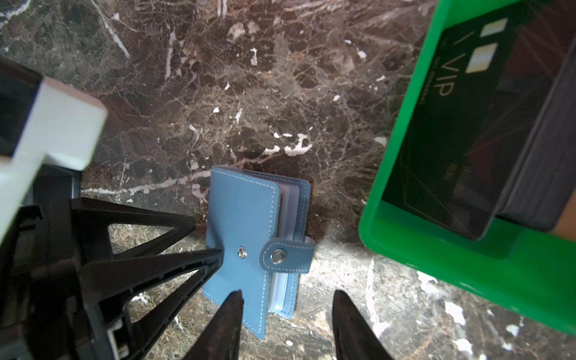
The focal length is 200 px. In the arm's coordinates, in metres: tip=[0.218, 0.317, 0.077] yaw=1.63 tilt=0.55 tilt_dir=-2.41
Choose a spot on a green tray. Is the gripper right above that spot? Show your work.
Green tray: at (517, 268)
Going straight down, the gripper lands at: (306, 266)
Error right in the picture ≈ 0.114 m
Error up in the picture ≈ 0.007 m
Picture right, in the arm's axes = (cos(yaw), sin(yaw)) = (cos(1.63), sin(1.63)) = (-0.059, 0.998)
Picture up, in the arm's axes = (-sin(yaw), cos(yaw)) = (-0.998, -0.059)
Move = error right * picture right + error up * picture up = 0.114 * (-0.059, 0.998) + 0.007 * (-0.998, -0.059) = (-0.014, 0.113) m
Target = tip + move = (0.218, 0.317) + (-0.014, 0.113) = (0.204, 0.430) m
Distance to move = sqrt((-0.014)^2 + 0.113^2) = 0.114 m
Lined up (within 0.02 m)? 0.114 >= 0.02, so no
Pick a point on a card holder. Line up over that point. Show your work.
Card holder: at (244, 210)
Going straight down, the gripper lands at: (306, 266)
Error right in the picture ≈ -0.042 m
Error up in the picture ≈ 0.033 m
Picture right, in the arm's axes = (cos(yaw), sin(yaw)) = (cos(1.63), sin(1.63)) = (-0.059, 0.998)
Picture up, in the arm's axes = (-sin(yaw), cos(yaw)) = (-0.998, -0.059)
Move = error right * picture right + error up * picture up = -0.042 * (-0.059, 0.998) + 0.033 * (-0.998, -0.059) = (-0.030, -0.044) m
Target = tip + move = (0.218, 0.317) + (-0.030, -0.044) = (0.188, 0.273) m
Distance to move = sqrt((-0.030)^2 + (-0.044)^2) = 0.053 m
Lined up before the move (within 0.02 m)? 0.053 >= 0.02, so no
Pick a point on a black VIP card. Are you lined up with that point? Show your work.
Black VIP card: at (499, 55)
Going straight down, the gripper lands at: (306, 266)
Error right in the picture ≈ 0.090 m
Error up in the picture ≈ 0.105 m
Picture right, in the arm's axes = (cos(yaw), sin(yaw)) = (cos(1.63), sin(1.63)) = (-0.059, 0.998)
Picture up, in the arm's axes = (-sin(yaw), cos(yaw)) = (-0.998, -0.059)
Move = error right * picture right + error up * picture up = 0.090 * (-0.059, 0.998) + 0.105 * (-0.998, -0.059) = (-0.110, 0.084) m
Target = tip + move = (0.218, 0.317) + (-0.110, 0.084) = (0.108, 0.401) m
Distance to move = sqrt((-0.110)^2 + 0.084^2) = 0.138 m
Lined up (within 0.02 m)? 0.138 >= 0.02, so no
